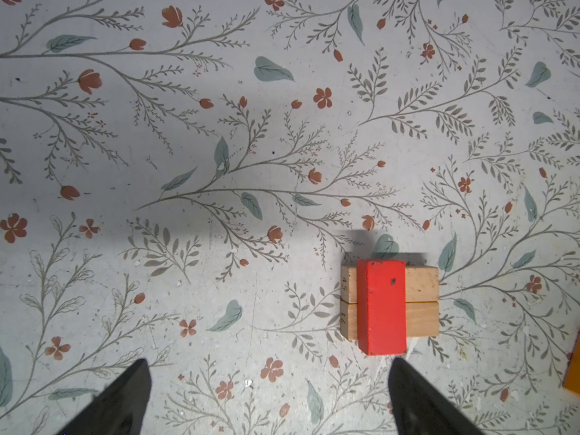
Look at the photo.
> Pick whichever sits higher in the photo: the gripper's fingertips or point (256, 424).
the gripper's fingertips
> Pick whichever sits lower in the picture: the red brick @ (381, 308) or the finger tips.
the finger tips
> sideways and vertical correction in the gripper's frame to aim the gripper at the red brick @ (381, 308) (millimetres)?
right by 78, down by 42
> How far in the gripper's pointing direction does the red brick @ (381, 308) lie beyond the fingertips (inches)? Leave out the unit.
2.9
